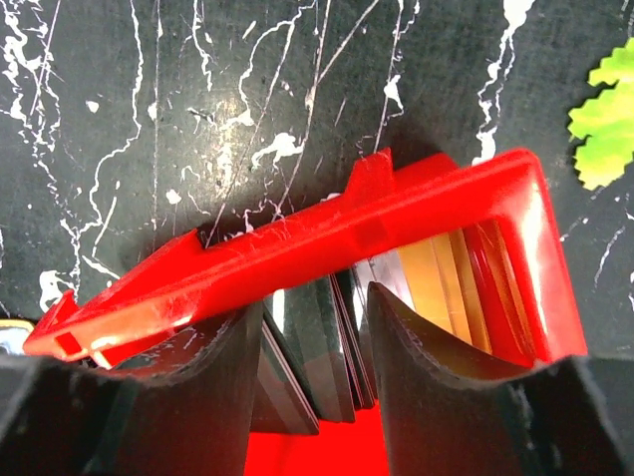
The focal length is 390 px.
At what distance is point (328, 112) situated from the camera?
150 millimetres

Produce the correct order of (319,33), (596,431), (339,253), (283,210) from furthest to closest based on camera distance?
1. (283,210)
2. (319,33)
3. (339,253)
4. (596,431)

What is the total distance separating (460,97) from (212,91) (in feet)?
0.308

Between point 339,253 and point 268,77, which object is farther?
point 268,77

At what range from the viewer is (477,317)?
16.2 cm

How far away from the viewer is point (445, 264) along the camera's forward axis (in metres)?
0.156

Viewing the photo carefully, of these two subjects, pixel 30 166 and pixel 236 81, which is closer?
pixel 236 81

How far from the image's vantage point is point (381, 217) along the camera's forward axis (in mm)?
82

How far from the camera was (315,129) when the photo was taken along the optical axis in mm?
153

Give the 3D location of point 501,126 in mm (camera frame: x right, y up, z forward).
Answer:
(68, 41, 142)

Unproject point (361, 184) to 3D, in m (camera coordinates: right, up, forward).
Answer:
(0.013, 0.016, 0.119)

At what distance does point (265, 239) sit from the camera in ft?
0.492

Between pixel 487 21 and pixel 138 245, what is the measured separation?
0.562 ft

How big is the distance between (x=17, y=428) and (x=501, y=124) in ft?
0.508

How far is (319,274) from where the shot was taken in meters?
0.091

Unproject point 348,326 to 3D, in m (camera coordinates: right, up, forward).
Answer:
(0.014, -0.040, 0.177)

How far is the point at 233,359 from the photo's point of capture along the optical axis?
94 mm

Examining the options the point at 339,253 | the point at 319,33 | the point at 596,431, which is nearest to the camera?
the point at 596,431

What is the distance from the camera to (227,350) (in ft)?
0.290

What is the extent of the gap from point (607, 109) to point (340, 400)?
165mm

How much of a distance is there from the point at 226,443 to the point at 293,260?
44 millimetres

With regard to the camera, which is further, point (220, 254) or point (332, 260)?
point (220, 254)

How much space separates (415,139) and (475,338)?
88 mm
